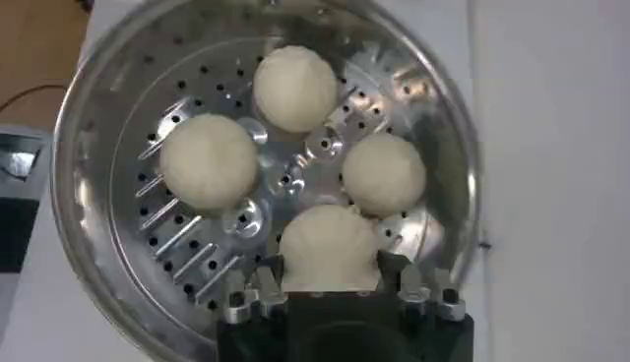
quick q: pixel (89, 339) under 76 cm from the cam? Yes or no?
Yes
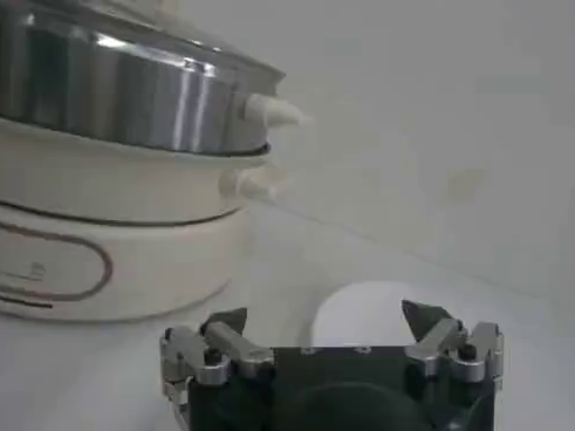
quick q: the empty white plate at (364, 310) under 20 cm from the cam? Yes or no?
No
